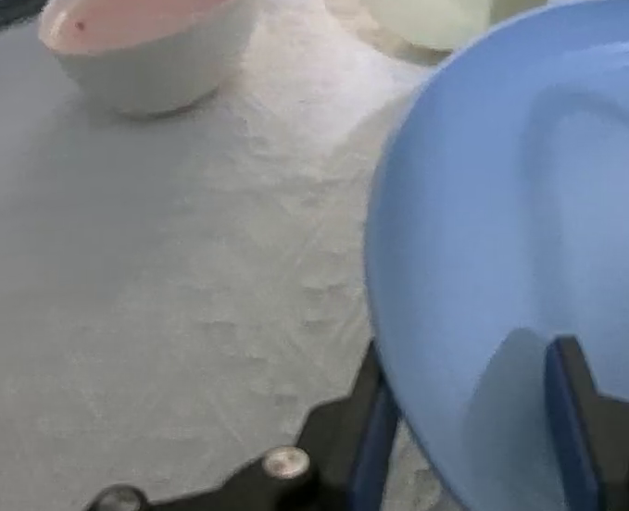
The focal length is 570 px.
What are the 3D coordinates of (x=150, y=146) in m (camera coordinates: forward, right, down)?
(0.259, -0.080, -0.049)

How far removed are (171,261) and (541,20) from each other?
158mm

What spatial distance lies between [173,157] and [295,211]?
0.070 metres

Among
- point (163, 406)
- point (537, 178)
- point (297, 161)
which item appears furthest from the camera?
point (297, 161)

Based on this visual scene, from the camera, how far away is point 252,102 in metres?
0.270

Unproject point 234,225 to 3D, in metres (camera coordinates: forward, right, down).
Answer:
(0.222, -0.032, -0.011)

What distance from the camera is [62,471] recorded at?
0.169 meters

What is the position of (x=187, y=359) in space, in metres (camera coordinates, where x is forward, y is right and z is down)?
(0.190, -0.044, 0.035)

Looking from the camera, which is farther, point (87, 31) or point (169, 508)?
point (87, 31)

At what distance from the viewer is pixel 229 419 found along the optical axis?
0.174 m

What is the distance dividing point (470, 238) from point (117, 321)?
0.134 m

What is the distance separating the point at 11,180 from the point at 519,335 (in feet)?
0.824

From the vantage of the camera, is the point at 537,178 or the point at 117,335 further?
the point at 117,335

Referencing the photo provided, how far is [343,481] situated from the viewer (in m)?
0.078

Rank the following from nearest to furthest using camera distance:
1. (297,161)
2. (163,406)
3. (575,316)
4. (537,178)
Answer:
(575,316)
(537,178)
(163,406)
(297,161)

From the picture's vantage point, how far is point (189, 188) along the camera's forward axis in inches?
9.40

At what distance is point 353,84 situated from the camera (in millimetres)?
268

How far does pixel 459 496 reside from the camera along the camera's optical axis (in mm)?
91

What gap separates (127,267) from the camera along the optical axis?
0.217 metres

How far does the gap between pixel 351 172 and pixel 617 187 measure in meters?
0.112

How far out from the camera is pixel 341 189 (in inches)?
8.93

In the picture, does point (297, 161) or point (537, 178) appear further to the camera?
point (297, 161)

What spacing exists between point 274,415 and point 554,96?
13.2 cm
